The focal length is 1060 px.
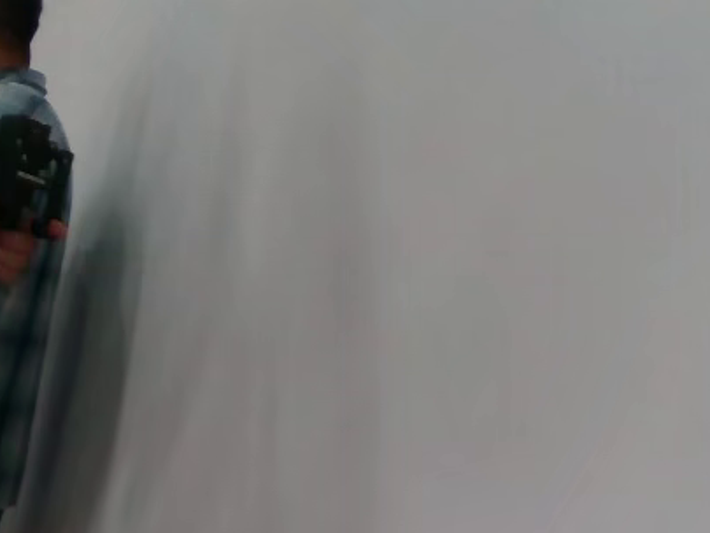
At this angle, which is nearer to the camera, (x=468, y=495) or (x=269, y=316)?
(x=468, y=495)

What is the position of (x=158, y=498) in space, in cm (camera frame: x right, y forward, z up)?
(-20.7, 113.8, -24.6)

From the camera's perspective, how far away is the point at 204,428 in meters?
1.09

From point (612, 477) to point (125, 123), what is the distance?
114.3 cm

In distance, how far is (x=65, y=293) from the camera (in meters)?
1.63

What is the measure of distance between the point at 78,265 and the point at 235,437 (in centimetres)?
67.4

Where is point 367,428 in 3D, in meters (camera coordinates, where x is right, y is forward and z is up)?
(0.010, 0.846, -0.130)

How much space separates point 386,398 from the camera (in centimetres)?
83.4

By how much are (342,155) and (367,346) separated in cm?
21.0

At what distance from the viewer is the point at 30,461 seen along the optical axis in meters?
1.55

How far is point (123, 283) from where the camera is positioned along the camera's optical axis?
1424 mm

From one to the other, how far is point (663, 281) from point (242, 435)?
0.51 metres

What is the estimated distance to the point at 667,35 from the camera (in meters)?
0.69

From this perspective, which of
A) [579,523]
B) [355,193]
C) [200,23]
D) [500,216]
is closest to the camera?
[579,523]

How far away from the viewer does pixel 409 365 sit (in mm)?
821

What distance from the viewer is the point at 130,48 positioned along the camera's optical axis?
5.472ft

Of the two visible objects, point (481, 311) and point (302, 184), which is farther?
point (302, 184)

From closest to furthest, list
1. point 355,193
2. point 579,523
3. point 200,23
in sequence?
point 579,523
point 355,193
point 200,23

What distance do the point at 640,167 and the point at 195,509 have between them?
1.959 ft

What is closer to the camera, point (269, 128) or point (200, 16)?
point (269, 128)

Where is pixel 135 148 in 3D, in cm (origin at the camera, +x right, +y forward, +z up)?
(-30.5, 152.6, 16.5)

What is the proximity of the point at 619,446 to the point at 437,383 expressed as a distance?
0.626 ft

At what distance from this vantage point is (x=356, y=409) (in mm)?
866
